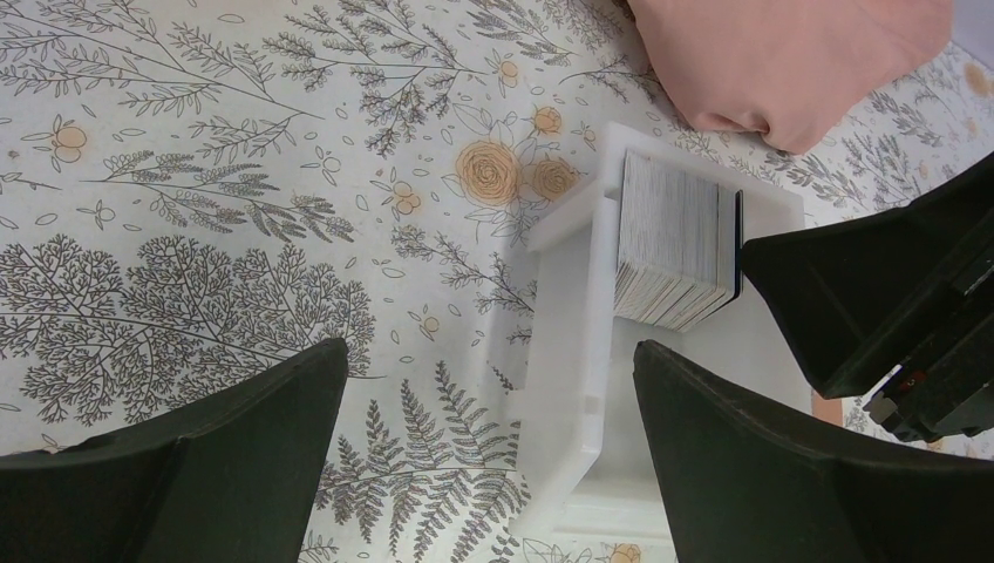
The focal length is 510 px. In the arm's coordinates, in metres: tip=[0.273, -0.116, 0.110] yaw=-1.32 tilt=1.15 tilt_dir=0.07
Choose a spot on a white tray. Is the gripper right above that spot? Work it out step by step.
White tray: pixel (585, 462)
Where the gripper would land: (416, 375)
Offset right in the picture ≈ 0.049 m
Offset up in the picture ≈ -0.036 m
Picture right, in the arm's axes = (cos(yaw), sin(yaw)) = (cos(-1.32), sin(-1.32)) = (0.248, -0.969)
Picture up, in the arm's axes = (-sin(yaw), cos(yaw)) = (0.969, 0.248)
Move = offset right · picture right + offset up · picture up = 0.049 · (0.248, -0.969) + (-0.036) · (0.969, 0.248) = (-0.023, -0.056) m
Target = tip + move = (0.273, -0.116) + (-0.023, -0.056) = (0.250, -0.172) m
Length of the move = √((-0.023)² + (-0.056)²) = 0.061 m
Lined up (within 0.02 m)? 0.061 ≥ 0.02, so no
